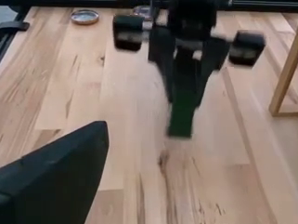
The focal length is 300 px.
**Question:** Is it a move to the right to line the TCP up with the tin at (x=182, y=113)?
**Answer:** No.

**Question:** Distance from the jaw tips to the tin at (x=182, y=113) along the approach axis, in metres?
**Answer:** ~0.207 m.

